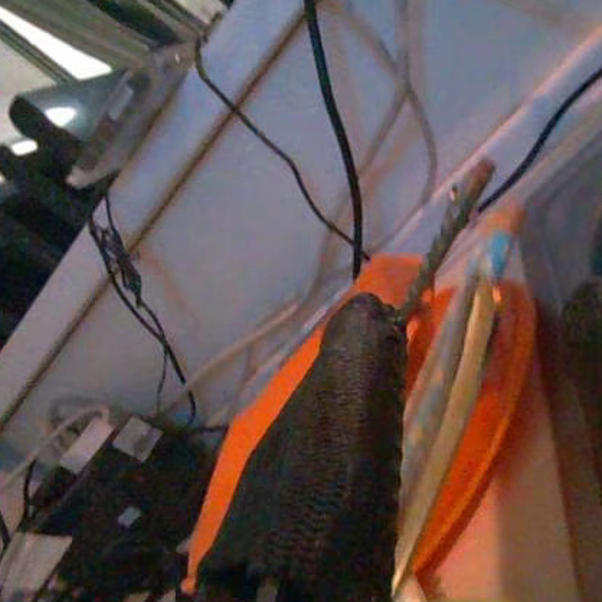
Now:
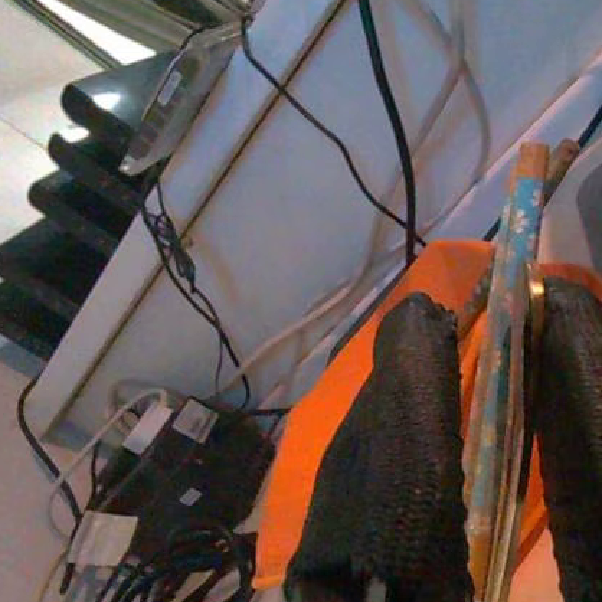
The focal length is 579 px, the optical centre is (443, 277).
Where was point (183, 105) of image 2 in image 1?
[134, 121]
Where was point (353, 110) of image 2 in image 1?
[304, 130]
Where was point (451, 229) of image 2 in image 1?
[398, 249]
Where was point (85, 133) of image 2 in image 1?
[34, 146]
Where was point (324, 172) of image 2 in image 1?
[275, 189]
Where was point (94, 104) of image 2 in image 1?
[45, 118]
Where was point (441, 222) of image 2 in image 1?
[389, 242]
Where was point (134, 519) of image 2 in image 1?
[68, 540]
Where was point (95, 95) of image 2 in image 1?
[47, 109]
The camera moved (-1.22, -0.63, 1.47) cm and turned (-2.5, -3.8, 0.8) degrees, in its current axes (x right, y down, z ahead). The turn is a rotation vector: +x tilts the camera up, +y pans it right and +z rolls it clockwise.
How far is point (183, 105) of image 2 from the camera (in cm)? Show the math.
Same point in image 1: (134, 121)
Lens distortion: small
Corrected for the turn = (134, 121) rotated by (2.5, 3.8, -0.8) degrees = (176, 103)
Shift in x = 176 - 183 = -7 px, too small to triangulate
Depth ≈ 39.7 cm
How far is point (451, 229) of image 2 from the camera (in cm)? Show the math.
Same point in image 1: (398, 249)
Lens distortion: small
Corrected for the turn = (398, 249) rotated by (2.5, 3.8, -0.8) degrees = (436, 224)
Shift in x = 436 - 451 = -15 px
Pixels from centre = 436 - 443 = -7 px
Depth = (focal length · move right - pixels from centre · move ahead) / shift = (579 · (-1.22) - (-7) · 1.47) / (-15) = (-706.38 - (-10.29)) / (-15) = -696.09 / (-15) = 46.4 cm
